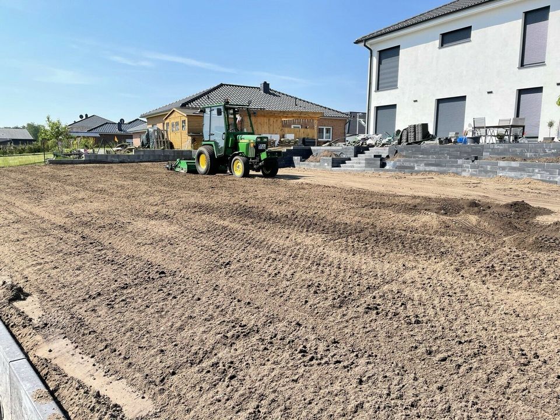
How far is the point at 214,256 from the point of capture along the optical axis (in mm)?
4980

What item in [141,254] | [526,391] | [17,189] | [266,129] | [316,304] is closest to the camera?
[526,391]

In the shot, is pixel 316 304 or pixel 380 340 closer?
pixel 380 340

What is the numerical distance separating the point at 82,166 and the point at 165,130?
9334 millimetres

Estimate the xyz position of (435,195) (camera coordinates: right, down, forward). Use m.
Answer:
(3.48, -0.32, 9.23)

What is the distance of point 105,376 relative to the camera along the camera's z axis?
9.39 ft

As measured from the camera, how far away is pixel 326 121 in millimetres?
34594

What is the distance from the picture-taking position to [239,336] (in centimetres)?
320

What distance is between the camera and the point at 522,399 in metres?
2.40

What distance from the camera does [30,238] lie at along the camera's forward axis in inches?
243

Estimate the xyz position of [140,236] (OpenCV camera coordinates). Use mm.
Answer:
(-2022, 386, 5984)

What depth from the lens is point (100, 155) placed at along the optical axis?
21156mm

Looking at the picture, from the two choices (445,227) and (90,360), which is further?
(445,227)

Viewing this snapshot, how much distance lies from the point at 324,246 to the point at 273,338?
7.46 feet

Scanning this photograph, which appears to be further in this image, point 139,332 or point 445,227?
point 445,227

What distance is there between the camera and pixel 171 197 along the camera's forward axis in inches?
363

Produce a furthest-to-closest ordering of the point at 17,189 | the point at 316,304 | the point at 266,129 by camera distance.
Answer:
the point at 266,129, the point at 17,189, the point at 316,304

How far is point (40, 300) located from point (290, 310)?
2488mm

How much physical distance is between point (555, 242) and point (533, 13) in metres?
15.3

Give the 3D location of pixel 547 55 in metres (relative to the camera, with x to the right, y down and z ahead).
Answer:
(10.28, -5.93, 15.83)

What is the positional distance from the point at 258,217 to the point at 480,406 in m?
4.98

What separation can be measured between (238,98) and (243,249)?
93.5 ft

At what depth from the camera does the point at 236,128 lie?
1402 cm
